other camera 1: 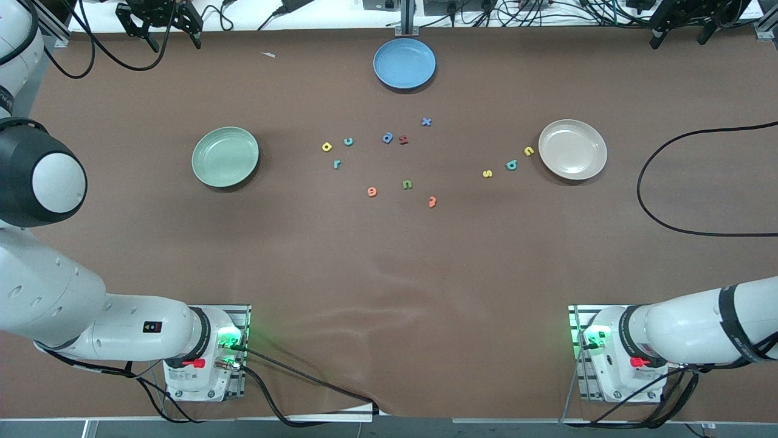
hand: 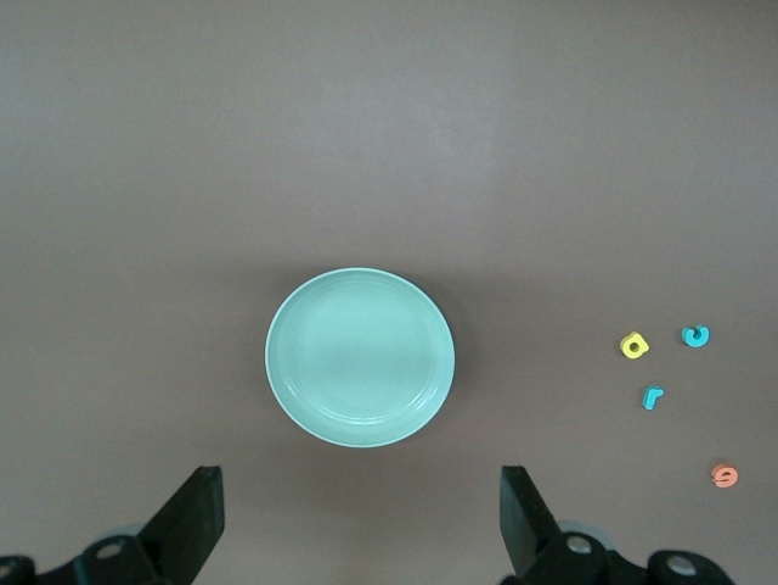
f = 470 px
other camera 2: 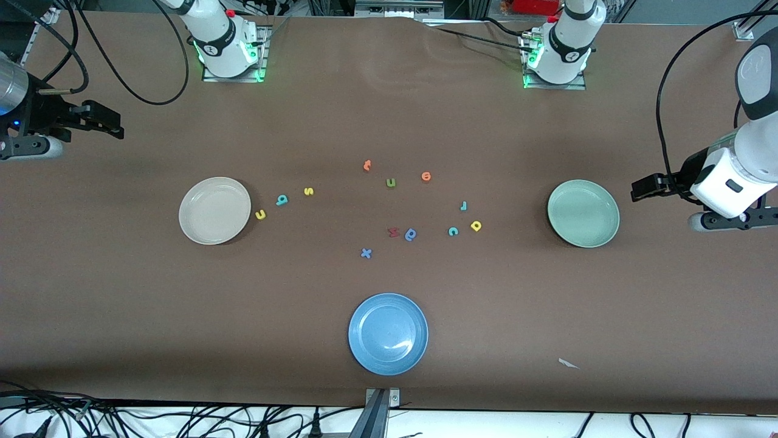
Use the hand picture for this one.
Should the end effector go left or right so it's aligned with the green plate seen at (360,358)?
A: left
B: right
A
